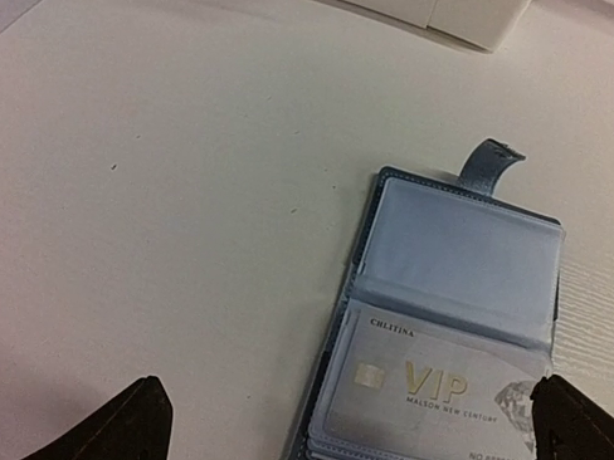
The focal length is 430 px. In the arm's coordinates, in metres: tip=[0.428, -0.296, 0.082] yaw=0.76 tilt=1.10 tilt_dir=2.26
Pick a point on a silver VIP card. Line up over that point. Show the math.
Silver VIP card: at (437, 385)
Going straight down, the gripper lands at: (326, 433)
Error right in the image ≈ 0.043 m
Error up in the image ≈ 0.019 m
Image right, in the arm's axes = (cos(yaw), sin(yaw)) = (cos(0.76), sin(0.76)) = (0.725, 0.689)
Image up, in the arm's axes = (-sin(yaw), cos(yaw)) = (-0.689, 0.725)
Move = error right × image right + error up × image up = 0.043 × (0.725, 0.689) + 0.019 × (-0.689, 0.725) = (0.018, 0.043) m
New position = tip + move = (0.428, -0.296) + (0.018, 0.043) = (0.446, -0.253) m
Length of the move = √(0.018² + 0.043²) = 0.047 m
Lined up before moving (within 0.02 m)? 0.047 ≥ 0.02, so no
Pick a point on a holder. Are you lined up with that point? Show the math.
Holder: at (454, 273)
Going straight down, the gripper lands at: (326, 433)
Error right in the image ≈ 0.058 m
Error up in the image ≈ 0.072 m
Image right, in the arm's axes = (cos(yaw), sin(yaw)) = (cos(0.76), sin(0.76)) = (0.725, 0.689)
Image up, in the arm's axes = (-sin(yaw), cos(yaw)) = (-0.689, 0.725)
Move = error right × image right + error up × image up = 0.058 × (0.725, 0.689) + 0.072 × (-0.689, 0.725) = (-0.008, 0.092) m
New position = tip + move = (0.428, -0.296) + (-0.008, 0.092) = (0.420, -0.204) m
Length of the move = √((-0.008)² + 0.092²) = 0.092 m
Lined up (within 0.02 m)? 0.092 ≥ 0.02, so no
